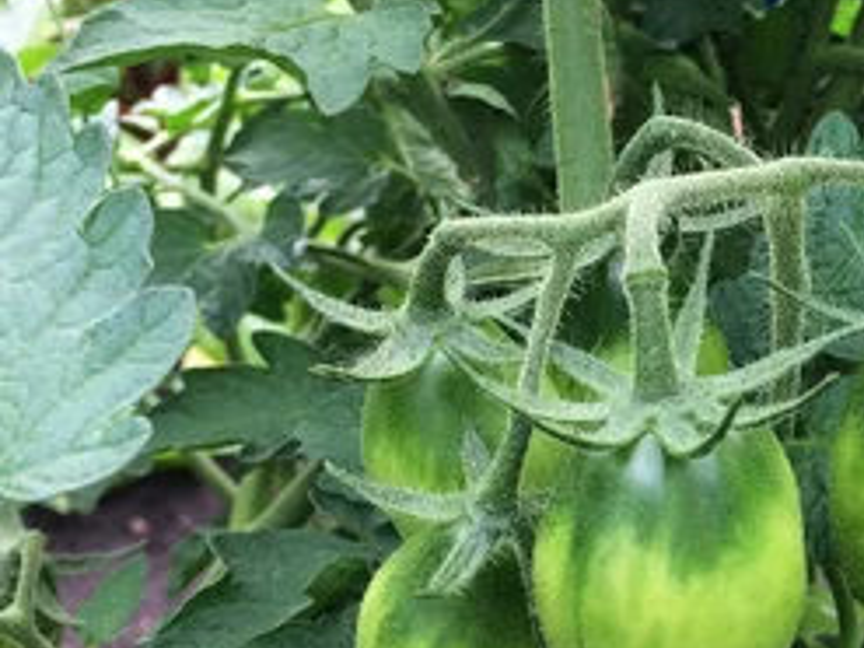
Query: Could you estimate how far the green leaf at (260,26) is from the camera?
A) 22.3 inches
B) 13.5 inches
Result: A
Query: the depth at the striped green tomato at (673,576)?
A) 6.1 inches
B) 8.9 inches
C) 12.8 inches
D) 18.6 inches
Result: D
Query: Could you tell me how far apart the tomato cluster at (694,555) and the green leaf at (260,26) really are?
A) 10.8 inches
B) 3.7 inches
C) 18.3 inches
D) 6.3 inches
Result: D
Query: What is the depth value of the spot at pixel (120,302)?
A) 17.3 inches
B) 9.9 inches
Result: A
Query: Please tell me the depth of the tomato cluster at (694,555) as seen from the camera.
A) 18.6 inches
B) 26.2 inches
Result: A
Query: Does the spot at pixel (323,618) sit beyond the 18 inches mark from the camera?
A) No
B) Yes
Result: B
Query: What distance separates the spot at pixel (442,397) from the camera?
A) 20.2 inches
B) 40.9 inches
C) 28.7 inches
Result: A
Query: need distance the striped green tomato at (673,576) to the spot at pixel (442,397)
A) 2.6 inches
B) 3.9 inches
Result: A
